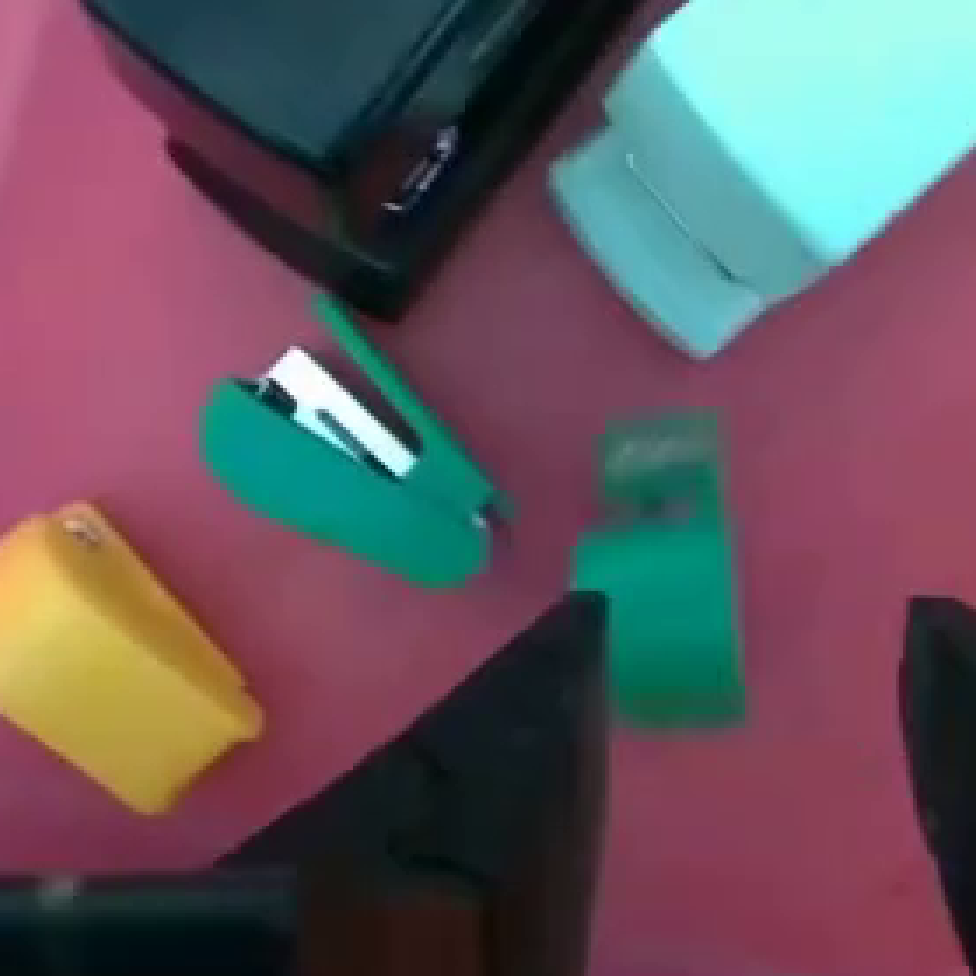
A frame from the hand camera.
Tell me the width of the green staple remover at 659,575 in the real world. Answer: ~1.8cm
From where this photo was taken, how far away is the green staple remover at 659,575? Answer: ~12.4cm
